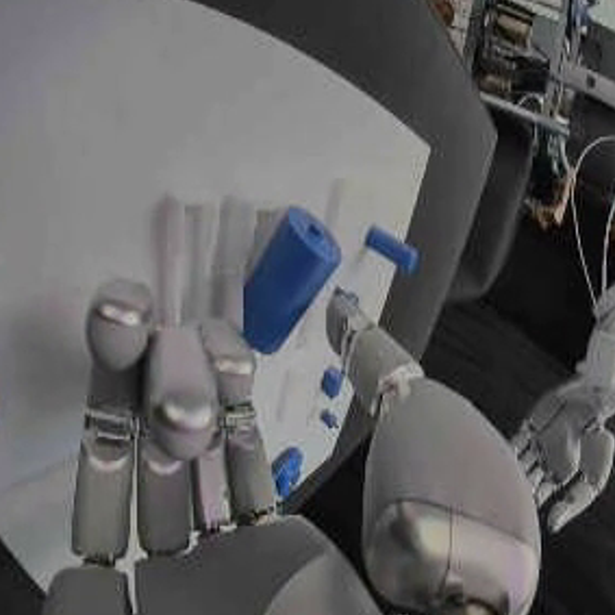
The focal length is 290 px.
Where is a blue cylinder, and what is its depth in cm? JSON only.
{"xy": [300, 253], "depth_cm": 13.1}
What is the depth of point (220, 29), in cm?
9.2
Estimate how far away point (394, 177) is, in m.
0.229
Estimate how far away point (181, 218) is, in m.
0.119
